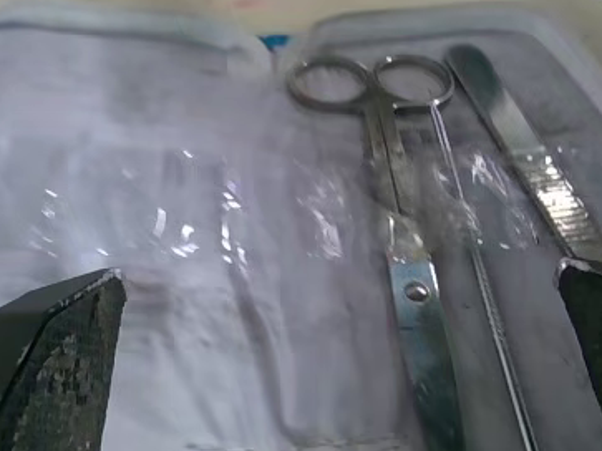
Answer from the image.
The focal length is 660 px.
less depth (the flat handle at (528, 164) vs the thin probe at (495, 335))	thin probe
